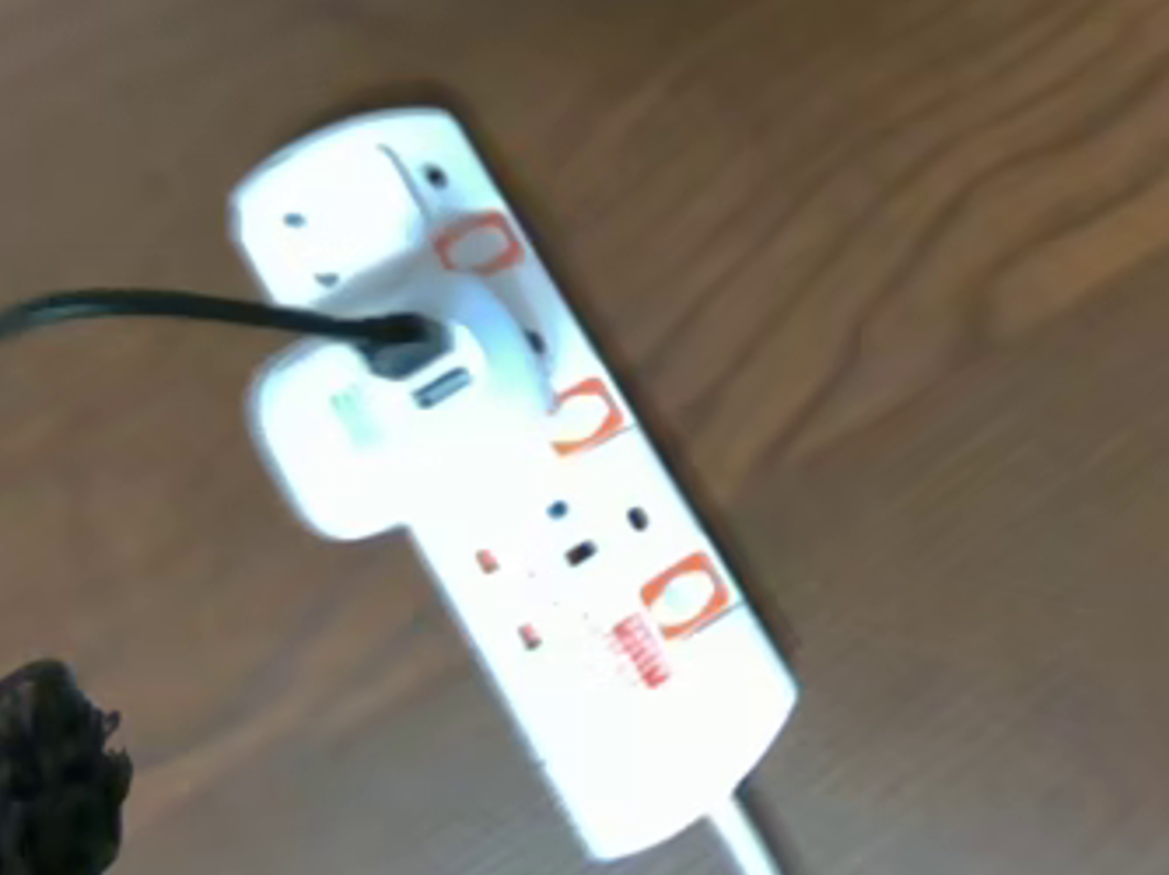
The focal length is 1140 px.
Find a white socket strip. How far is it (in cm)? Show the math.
Location: (509, 467)
Edges: (278, 154), (685, 824)
Size in pixels = sqrt((685 - 278)^2 + (824 - 154)^2) = 784 px
Real size: about 21.0 cm
Distance from the camera = focal length * real size / size in pixels = 1140 * 21.0 / 784 = 30.5 cm
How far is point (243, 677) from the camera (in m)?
0.321
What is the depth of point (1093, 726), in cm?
31.2
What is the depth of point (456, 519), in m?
0.302
